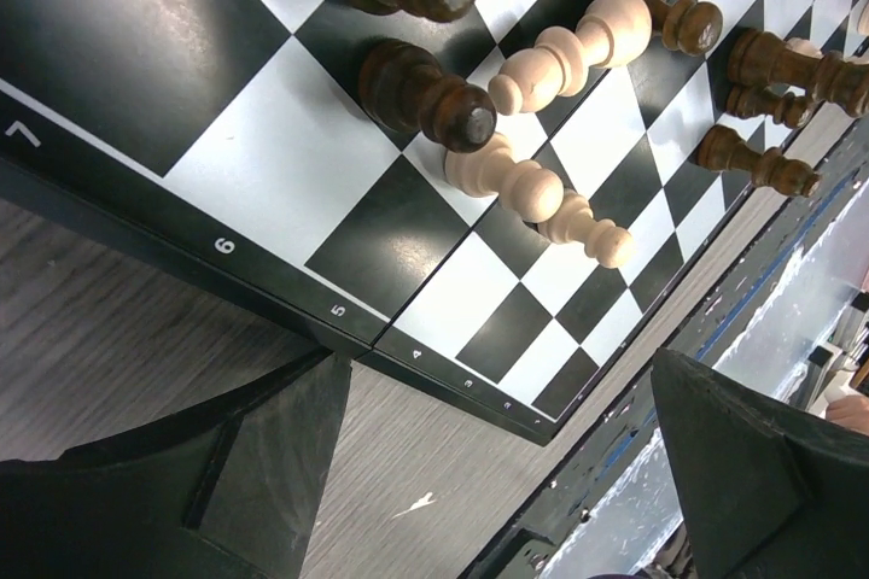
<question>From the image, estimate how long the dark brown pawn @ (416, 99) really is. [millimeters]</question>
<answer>~29 mm.</answer>
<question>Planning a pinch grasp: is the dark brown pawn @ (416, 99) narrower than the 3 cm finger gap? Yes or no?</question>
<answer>Yes.</answer>
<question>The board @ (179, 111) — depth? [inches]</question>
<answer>~3.4 in.</answer>
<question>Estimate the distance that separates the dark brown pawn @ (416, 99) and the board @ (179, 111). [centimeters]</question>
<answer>~4.0 cm.</answer>
